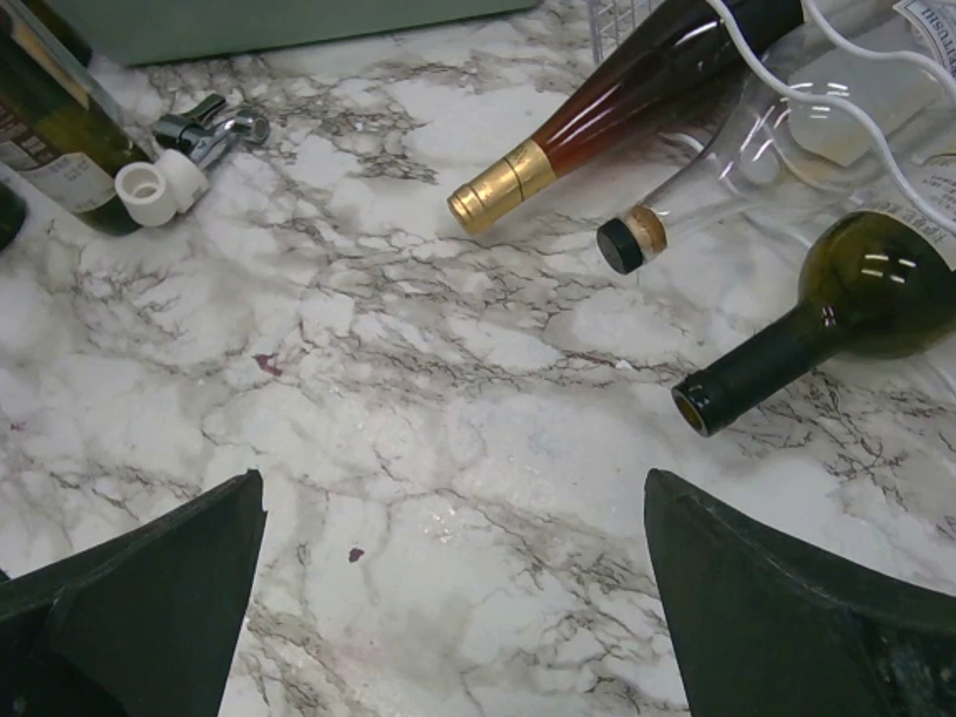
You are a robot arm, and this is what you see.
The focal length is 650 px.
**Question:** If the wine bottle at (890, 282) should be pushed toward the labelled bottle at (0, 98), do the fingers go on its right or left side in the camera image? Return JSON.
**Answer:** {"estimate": "right"}

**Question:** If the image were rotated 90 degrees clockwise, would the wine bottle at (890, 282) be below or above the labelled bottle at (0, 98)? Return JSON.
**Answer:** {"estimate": "below"}

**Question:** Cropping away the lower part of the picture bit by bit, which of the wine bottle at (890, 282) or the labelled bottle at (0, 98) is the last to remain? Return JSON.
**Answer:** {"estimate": "the labelled bottle"}

